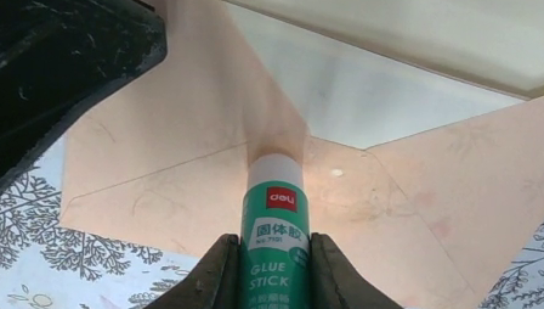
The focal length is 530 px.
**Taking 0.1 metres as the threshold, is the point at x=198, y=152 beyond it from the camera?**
yep

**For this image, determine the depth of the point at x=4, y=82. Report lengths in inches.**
approx. 4.1 inches

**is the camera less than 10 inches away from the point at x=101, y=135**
yep

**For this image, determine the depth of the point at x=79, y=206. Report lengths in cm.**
approx. 17.9 centimetres

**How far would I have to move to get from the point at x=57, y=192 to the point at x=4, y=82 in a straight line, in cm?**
approx. 8.0 centimetres

